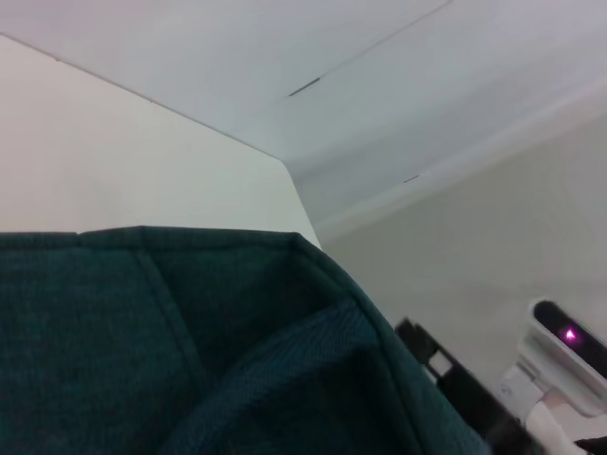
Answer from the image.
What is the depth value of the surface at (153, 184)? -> 0.53 meters.
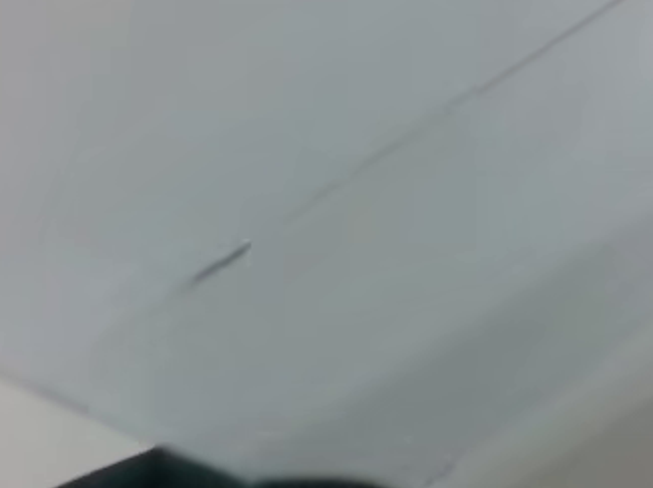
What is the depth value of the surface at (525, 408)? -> 1.24 meters.
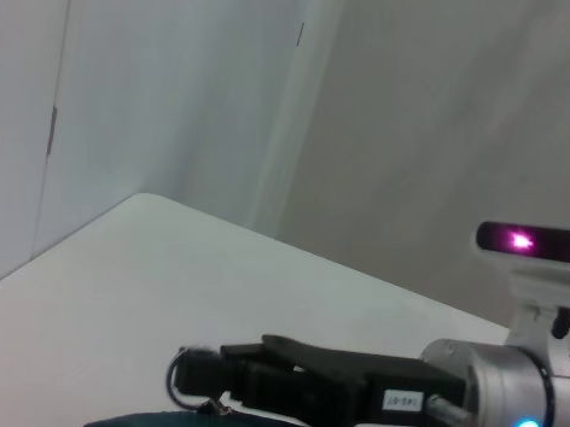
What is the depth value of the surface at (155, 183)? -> 0.85 meters.
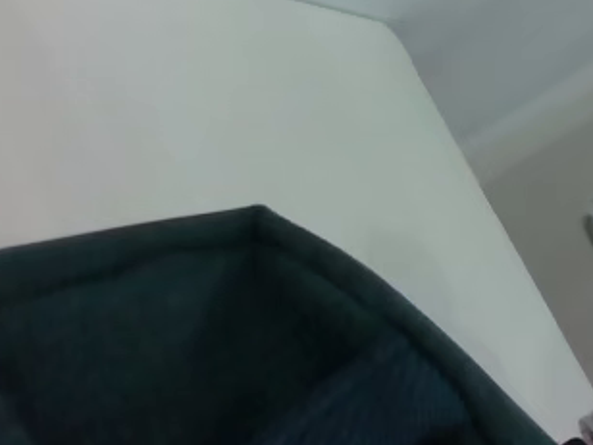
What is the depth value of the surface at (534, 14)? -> 1.04 meters.
